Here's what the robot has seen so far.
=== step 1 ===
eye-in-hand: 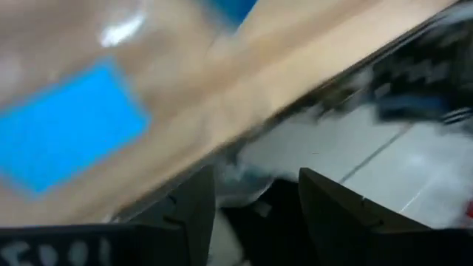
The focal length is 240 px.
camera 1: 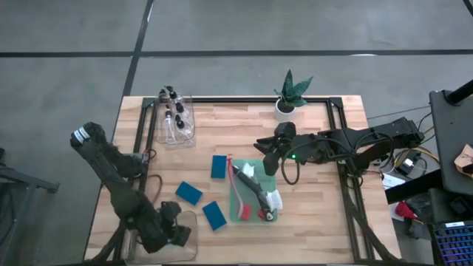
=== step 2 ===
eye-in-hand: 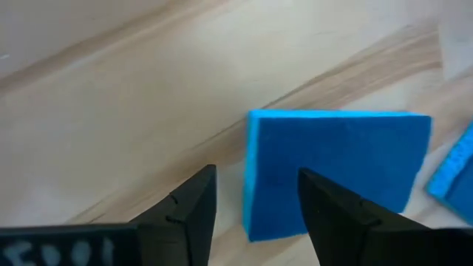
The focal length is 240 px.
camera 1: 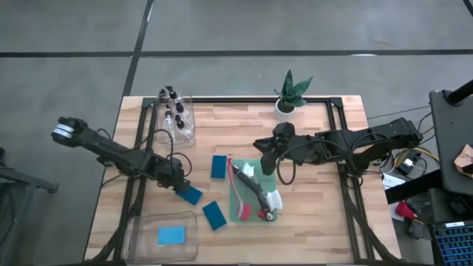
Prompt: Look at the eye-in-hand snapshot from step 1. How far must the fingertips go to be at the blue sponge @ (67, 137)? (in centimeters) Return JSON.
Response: {"answer_cm": 17.3}

